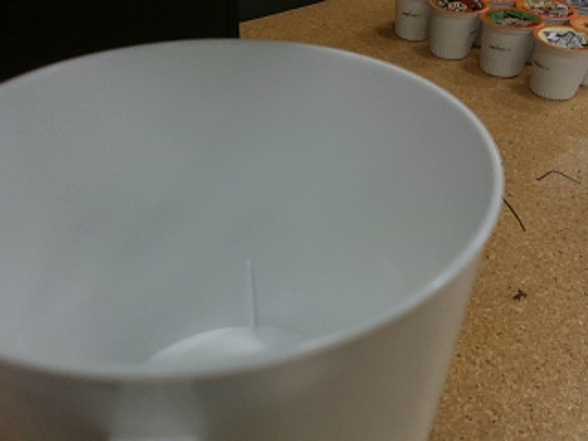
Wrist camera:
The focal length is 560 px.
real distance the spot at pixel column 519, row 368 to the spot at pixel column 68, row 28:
8.3 inches
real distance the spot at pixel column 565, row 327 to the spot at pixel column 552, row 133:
7.5 inches
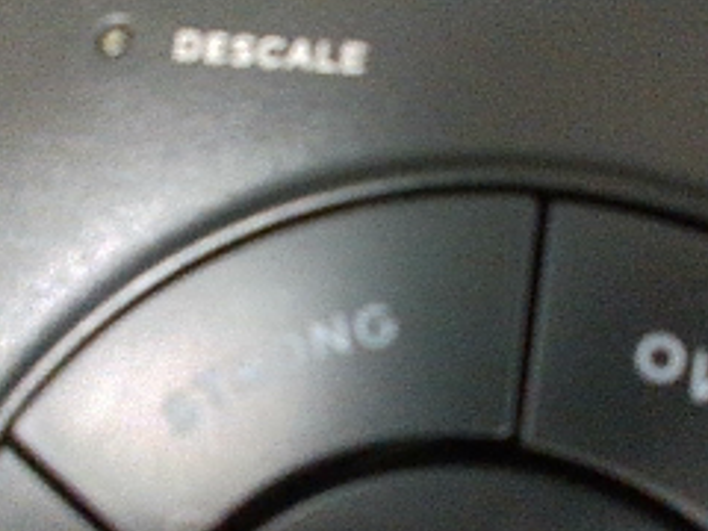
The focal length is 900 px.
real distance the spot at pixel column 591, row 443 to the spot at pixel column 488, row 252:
0.4 inches
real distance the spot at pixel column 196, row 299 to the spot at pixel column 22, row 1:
0.9 inches
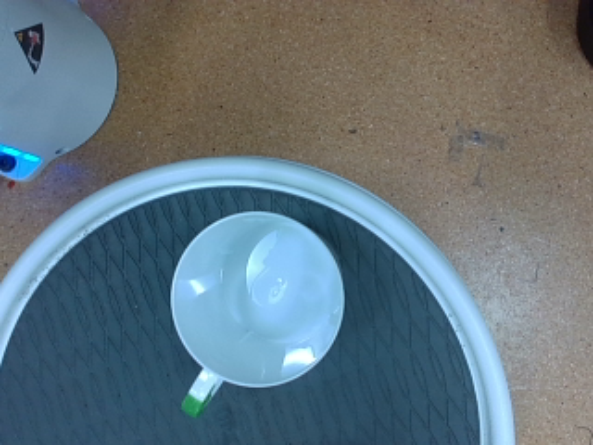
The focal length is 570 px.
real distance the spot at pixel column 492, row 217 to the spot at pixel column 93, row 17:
15.5 inches
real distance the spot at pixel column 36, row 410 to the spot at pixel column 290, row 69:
12.9 inches
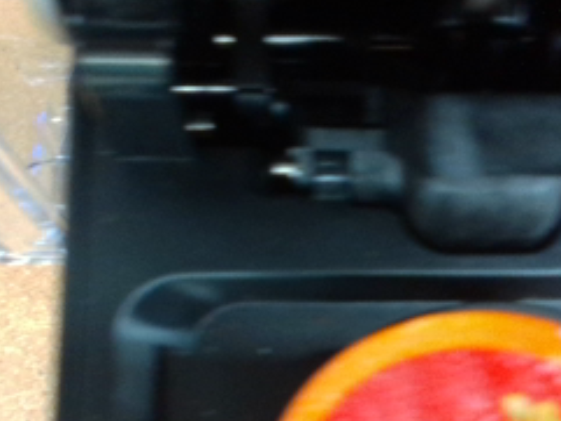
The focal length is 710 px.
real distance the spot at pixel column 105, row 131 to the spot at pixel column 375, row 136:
1.4 inches
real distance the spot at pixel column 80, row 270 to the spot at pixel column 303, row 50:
1.9 inches
